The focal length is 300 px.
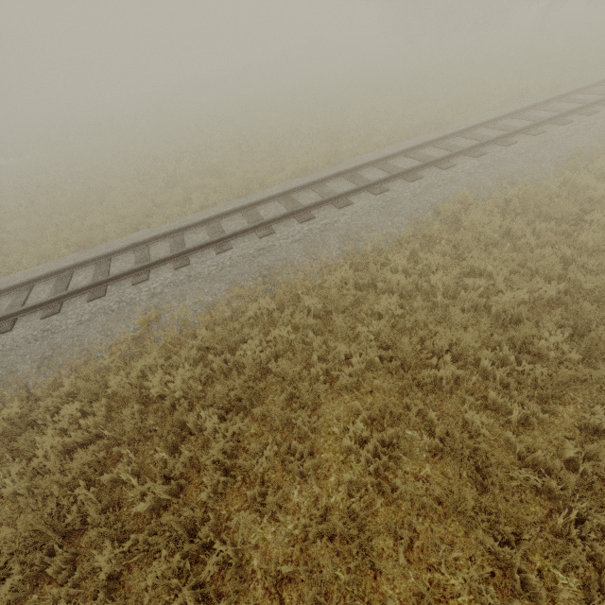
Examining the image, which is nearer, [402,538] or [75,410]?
[402,538]

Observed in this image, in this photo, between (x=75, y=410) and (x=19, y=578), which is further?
(x=75, y=410)

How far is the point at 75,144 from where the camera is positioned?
2839cm

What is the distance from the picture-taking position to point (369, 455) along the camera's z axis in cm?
408

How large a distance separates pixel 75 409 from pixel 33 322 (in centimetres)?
321

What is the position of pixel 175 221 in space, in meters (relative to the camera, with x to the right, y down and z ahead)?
(-4.53, -2.88, 10.78)

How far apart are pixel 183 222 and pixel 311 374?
7739 mm

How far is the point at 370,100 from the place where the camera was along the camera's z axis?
19312 millimetres

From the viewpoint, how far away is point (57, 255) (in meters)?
10.4

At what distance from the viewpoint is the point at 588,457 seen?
12.4 ft

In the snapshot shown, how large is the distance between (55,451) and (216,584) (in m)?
3.39

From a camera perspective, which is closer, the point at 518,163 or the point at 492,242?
the point at 492,242

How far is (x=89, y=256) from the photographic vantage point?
9.39 meters

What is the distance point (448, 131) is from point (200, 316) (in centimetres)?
1208

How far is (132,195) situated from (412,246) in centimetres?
1307

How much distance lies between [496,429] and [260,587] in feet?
12.1

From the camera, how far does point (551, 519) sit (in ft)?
11.6

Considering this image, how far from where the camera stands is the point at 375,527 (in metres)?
3.44

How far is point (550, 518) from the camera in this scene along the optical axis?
3.54m

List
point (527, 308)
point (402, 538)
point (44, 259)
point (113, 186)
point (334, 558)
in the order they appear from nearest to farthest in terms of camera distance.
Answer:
point (334, 558) < point (402, 538) < point (527, 308) < point (44, 259) < point (113, 186)

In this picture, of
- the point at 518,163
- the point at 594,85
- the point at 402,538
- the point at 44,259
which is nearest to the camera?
the point at 402,538

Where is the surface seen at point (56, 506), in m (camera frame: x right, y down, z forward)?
(-3.71, 3.07, 4.56)
